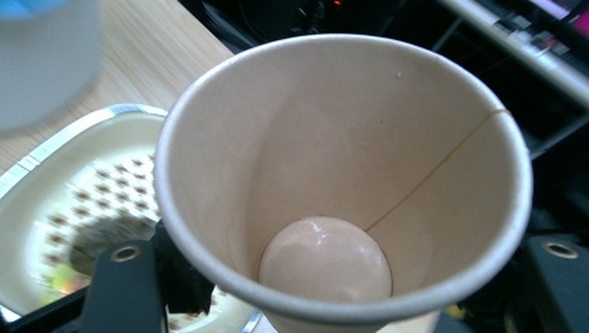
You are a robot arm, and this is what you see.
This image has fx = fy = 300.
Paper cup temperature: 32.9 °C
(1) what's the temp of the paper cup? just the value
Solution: 32.9 °C
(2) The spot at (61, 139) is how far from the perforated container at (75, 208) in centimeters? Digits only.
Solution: 4
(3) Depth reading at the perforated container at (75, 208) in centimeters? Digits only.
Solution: 17
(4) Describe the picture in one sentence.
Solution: A close-up looking down into an empty-looking pale paper cup between dark gripper parts, with a perforated tray-like item and a wood-grain surface behind it on the left.
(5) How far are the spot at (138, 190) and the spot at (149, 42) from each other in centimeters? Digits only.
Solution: 34
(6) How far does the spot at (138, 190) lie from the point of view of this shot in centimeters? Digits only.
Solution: 19
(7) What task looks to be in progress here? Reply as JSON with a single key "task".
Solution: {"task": "handling a paper cup with the gripper"}
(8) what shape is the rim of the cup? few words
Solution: round, a circular ring
